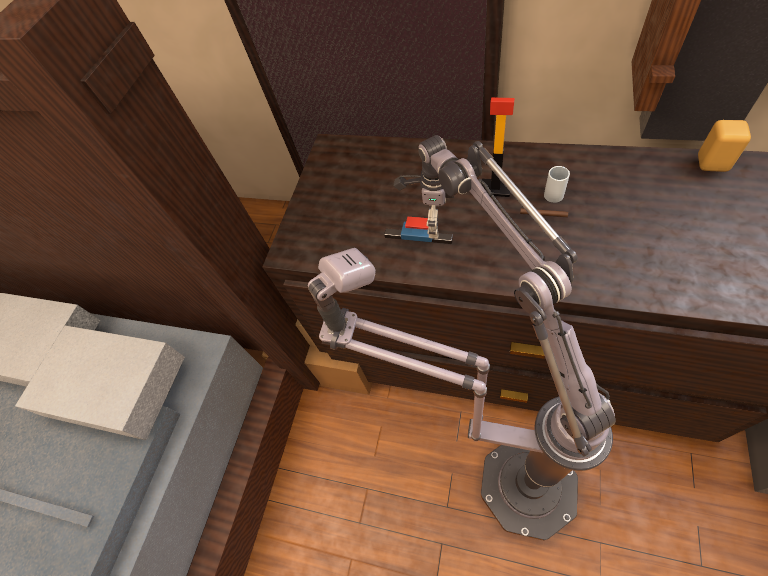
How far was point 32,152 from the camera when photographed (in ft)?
3.467

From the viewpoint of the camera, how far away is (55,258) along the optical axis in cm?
158.6

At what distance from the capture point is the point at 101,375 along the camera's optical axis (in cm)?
142.2

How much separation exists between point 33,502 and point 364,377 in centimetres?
117.1

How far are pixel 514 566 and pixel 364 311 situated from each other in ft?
3.712

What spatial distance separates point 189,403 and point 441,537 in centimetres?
107.7

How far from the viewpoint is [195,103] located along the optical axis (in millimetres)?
2296

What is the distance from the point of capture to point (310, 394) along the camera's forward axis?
215.9 centimetres

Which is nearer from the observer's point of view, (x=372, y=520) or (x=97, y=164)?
(x=97, y=164)

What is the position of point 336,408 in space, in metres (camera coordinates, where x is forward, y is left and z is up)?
(2.105, 0.218, -0.553)

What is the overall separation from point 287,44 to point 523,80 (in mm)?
932

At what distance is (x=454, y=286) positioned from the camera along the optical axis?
1248 mm

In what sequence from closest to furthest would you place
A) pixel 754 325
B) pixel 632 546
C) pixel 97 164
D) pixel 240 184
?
pixel 97 164 < pixel 754 325 < pixel 632 546 < pixel 240 184

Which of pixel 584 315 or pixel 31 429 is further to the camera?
pixel 31 429

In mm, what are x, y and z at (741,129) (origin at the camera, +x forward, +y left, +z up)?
(1213, -946, 419)

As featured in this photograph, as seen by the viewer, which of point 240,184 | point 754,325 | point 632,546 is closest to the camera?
point 754,325

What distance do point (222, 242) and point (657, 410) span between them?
1.535 metres

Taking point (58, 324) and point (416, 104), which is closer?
point (58, 324)

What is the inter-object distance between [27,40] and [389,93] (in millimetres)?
1361

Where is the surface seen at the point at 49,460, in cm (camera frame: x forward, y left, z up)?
(143.2, 104.5, -53.9)

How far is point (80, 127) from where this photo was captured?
843mm

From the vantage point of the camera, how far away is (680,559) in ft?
5.357

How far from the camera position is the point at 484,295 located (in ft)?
4.049
